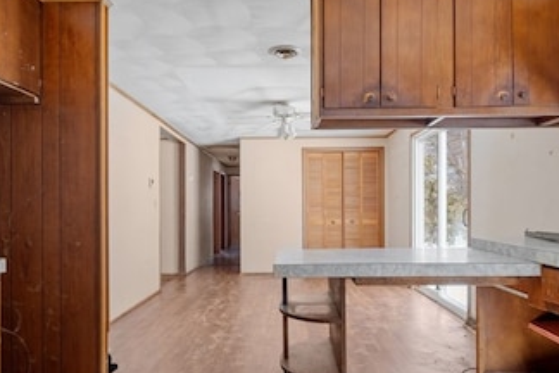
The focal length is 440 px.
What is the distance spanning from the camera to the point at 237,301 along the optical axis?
524cm

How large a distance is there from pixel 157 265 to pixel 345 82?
4265 millimetres

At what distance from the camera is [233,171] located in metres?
12.2

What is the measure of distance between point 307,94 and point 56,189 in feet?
9.41

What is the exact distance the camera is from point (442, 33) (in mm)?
2221

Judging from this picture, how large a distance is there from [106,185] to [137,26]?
3.65 feet

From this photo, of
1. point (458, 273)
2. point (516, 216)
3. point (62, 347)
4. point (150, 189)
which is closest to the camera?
point (458, 273)

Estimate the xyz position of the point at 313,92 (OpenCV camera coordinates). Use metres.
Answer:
(0.17, -0.47, 2.27)

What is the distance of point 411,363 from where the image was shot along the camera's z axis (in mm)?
3052

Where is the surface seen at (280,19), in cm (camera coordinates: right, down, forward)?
(1, -106, 288)

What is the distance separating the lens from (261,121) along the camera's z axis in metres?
6.17

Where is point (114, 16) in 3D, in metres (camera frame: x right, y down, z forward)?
(-1.04, -1.06, 2.84)

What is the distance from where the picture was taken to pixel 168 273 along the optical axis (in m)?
7.06

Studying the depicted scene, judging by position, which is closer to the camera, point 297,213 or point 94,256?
point 94,256

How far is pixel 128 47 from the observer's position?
335 centimetres

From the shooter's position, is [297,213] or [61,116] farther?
[297,213]

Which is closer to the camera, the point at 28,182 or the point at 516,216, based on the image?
the point at 28,182

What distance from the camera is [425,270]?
6.01 ft

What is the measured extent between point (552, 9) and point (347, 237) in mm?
5413

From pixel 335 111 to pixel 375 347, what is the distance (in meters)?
2.09

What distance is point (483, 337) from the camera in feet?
7.84

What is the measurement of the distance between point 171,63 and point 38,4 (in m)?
1.22

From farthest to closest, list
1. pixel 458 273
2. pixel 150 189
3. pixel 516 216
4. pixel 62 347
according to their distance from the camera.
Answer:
pixel 150 189 > pixel 516 216 > pixel 62 347 > pixel 458 273
